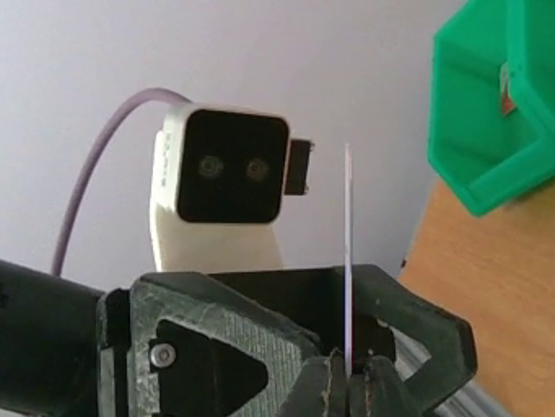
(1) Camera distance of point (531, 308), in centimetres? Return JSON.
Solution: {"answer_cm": 47.4}
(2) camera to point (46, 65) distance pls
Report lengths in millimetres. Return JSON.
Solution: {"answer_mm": 636}
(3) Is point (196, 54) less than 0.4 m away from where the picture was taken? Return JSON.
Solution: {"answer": false}
